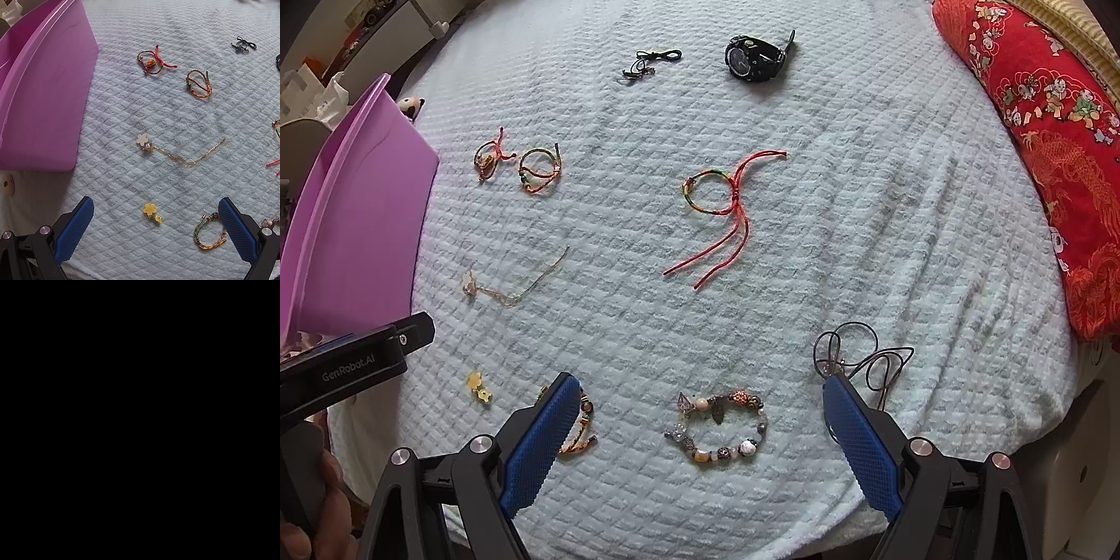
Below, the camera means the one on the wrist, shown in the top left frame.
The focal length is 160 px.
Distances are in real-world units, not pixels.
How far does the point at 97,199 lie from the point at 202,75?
0.292 metres

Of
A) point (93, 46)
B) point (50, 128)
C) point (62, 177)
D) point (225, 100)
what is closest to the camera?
point (50, 128)

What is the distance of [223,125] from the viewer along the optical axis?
23.1 cm

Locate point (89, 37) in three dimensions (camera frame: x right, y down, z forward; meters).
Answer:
(-0.113, -0.219, 0.268)

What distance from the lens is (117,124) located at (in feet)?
0.875

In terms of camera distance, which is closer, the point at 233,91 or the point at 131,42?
the point at 233,91

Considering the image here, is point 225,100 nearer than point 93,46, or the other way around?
point 225,100

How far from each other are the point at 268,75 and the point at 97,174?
0.412 metres

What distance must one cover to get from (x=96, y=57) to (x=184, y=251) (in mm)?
439

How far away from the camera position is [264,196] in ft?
0.616

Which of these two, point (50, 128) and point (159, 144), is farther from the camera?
point (159, 144)

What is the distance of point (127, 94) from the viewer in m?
0.282

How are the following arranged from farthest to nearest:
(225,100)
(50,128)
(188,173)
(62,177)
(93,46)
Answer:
(93,46)
(62,177)
(225,100)
(188,173)
(50,128)

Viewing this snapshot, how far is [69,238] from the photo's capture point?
0.072 m

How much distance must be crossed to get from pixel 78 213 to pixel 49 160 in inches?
5.04

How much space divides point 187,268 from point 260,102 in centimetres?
33.1

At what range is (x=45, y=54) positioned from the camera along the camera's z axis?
0.474 ft

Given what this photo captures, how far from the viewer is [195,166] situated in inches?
8.74

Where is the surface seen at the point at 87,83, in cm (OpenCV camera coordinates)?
(-10.8, -11.7, 29.0)

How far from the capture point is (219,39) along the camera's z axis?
28.1 centimetres

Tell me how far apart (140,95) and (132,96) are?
14mm

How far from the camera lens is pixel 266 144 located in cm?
20.8

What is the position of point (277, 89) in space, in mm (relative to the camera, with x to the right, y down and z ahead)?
(295, -121, 227)
